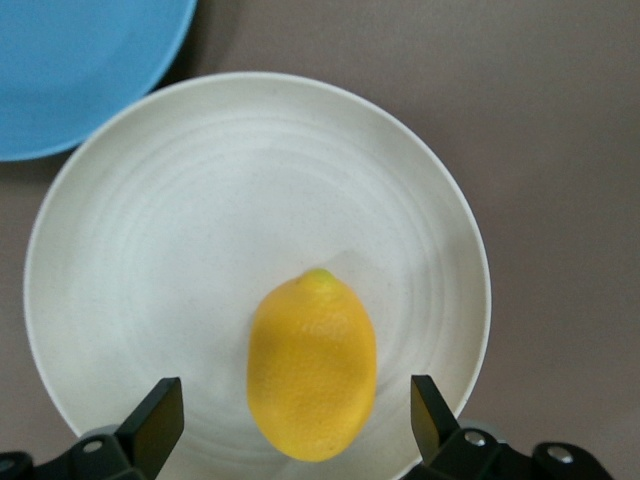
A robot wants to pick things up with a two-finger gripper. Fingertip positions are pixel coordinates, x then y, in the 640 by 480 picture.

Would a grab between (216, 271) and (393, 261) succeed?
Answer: No

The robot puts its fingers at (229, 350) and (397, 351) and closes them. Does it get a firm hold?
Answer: Yes

